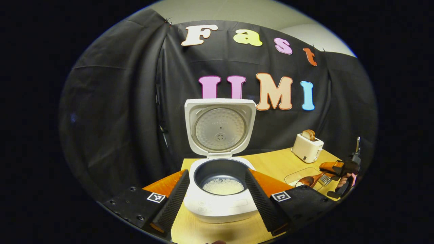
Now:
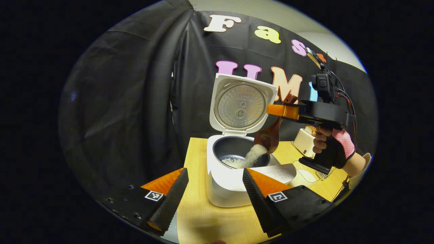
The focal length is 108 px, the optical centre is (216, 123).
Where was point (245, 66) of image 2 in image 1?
[229, 78]
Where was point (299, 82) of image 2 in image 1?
[290, 84]
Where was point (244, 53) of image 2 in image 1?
[226, 64]
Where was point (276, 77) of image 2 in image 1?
[263, 85]
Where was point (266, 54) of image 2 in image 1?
[249, 60]
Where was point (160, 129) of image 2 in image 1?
[154, 153]
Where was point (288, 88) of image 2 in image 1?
[279, 93]
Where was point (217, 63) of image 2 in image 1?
[200, 79]
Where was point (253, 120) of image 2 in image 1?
[236, 141]
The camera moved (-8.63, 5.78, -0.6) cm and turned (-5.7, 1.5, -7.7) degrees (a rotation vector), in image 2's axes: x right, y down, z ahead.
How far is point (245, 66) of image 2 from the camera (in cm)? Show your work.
Match in image 1: (229, 78)
Lens distortion: too large to triangulate
Depth ~ 60.1 cm
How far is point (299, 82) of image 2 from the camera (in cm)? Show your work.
Match in image 1: (290, 84)
Lens distortion: too large to triangulate
Depth ~ 61.2 cm
